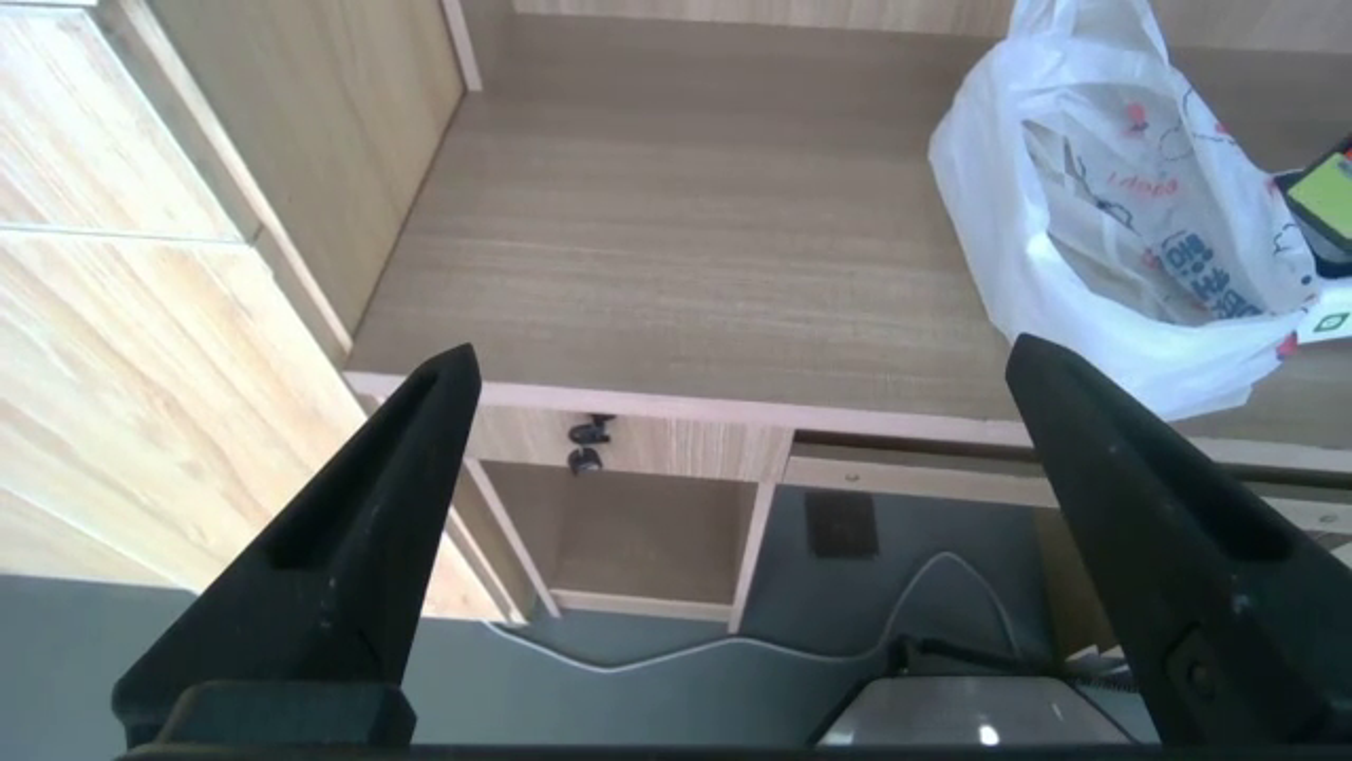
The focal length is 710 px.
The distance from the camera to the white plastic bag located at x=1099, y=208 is 55.1 centimetres.
